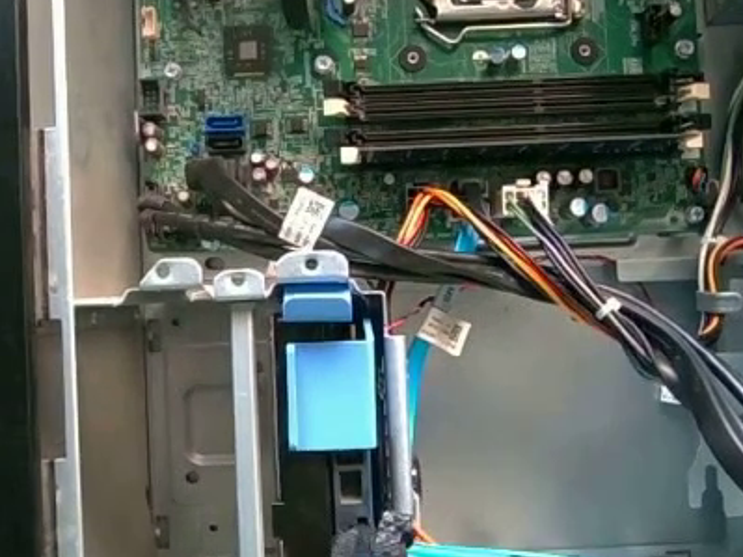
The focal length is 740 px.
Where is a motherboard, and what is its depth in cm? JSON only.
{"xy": [391, 6], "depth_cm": 32.1}
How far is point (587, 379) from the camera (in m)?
0.334
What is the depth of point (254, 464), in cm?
17.9
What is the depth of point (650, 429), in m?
0.333
